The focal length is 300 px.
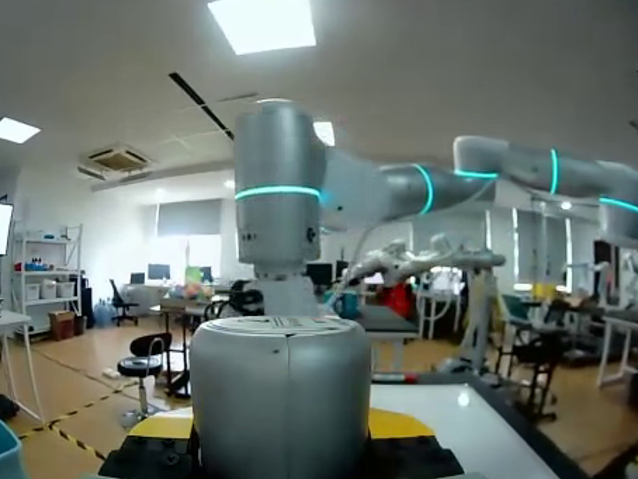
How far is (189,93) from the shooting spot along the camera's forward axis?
7.443 feet

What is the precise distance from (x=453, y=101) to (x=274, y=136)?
2776 mm

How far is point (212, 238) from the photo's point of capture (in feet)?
16.621

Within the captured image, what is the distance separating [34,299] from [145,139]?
2.671 m

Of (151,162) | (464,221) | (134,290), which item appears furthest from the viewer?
(134,290)

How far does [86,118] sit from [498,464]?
142.52 inches

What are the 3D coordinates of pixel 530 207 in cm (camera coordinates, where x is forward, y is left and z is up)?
(383.2, -334.5, 64.0)

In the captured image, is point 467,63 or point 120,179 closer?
point 467,63

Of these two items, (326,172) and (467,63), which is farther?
(467,63)

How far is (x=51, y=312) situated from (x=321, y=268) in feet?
13.807

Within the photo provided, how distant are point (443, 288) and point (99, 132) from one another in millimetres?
5078

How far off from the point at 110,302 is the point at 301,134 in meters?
5.499

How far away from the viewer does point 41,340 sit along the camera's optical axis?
2.517m

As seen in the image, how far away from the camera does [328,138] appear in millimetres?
3464

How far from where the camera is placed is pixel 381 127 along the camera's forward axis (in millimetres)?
3105

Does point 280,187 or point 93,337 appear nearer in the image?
point 280,187

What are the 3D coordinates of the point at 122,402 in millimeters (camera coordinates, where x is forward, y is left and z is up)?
(1634, 1471, -1195)

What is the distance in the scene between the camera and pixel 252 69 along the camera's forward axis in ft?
6.849

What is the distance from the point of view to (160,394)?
190.2cm

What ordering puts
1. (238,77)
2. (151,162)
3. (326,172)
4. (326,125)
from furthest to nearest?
(151,162) → (326,125) → (238,77) → (326,172)

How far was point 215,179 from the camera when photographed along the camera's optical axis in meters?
4.503

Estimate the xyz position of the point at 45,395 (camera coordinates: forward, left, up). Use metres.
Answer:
(1.331, 2.129, -1.140)

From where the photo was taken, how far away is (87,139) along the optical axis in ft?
8.578
